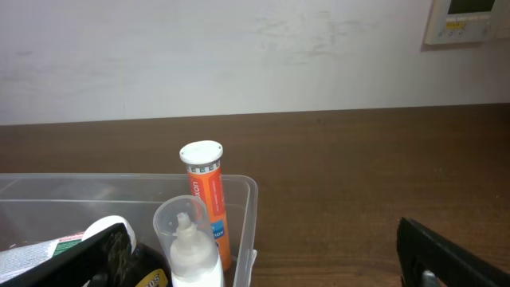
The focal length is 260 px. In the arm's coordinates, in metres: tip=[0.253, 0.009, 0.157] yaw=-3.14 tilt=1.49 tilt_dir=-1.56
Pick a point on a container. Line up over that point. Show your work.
Container: at (249, 198)
Where the gripper would land: below the image
Offset right in the image ≈ -0.008 m
Offset up in the image ≈ 0.103 m
Image right, in the arm's axes = (cos(yaw), sin(yaw)) = (cos(-3.14), sin(-3.14)) = (-1.000, -0.002)
Image up, in the arm's axes = (-sin(yaw), cos(yaw)) = (0.002, -1.000)
Move = offset right × image right + offset up × image up = -0.008 × (-1.000, -0.002) + 0.103 × (0.002, -1.000) = (0.008, -0.103) m
Target = tip + move = (0.253, 0.009) + (0.008, -0.103) = (0.261, -0.094) m
Length of the move = √(0.008² + (-0.103)²) = 0.103 m
Lined up to begin with (within 0.02 m)? 0.103 ≥ 0.02, so no
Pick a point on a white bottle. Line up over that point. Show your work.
White bottle: at (190, 247)
Where the gripper would land: below the image
Offset right in the image ≈ -0.039 m
Offset up in the image ≈ 0.034 m
Image right, in the arm's axes = (cos(yaw), sin(yaw)) = (cos(-3.14), sin(-3.14)) = (-1.000, -0.002)
Image up, in the arm's axes = (-sin(yaw), cos(yaw)) = (0.002, -1.000)
Move = offset right × image right + offset up × image up = -0.039 × (-1.000, -0.002) + 0.034 × (0.002, -1.000) = (0.039, -0.034) m
Target = tip + move = (0.253, 0.009) + (0.039, -0.034) = (0.292, -0.025) m
Length of the move = √(0.039² + (-0.034)²) = 0.052 m
Lined up to begin with (within 0.02 m)? 0.052 ≥ 0.02, so no
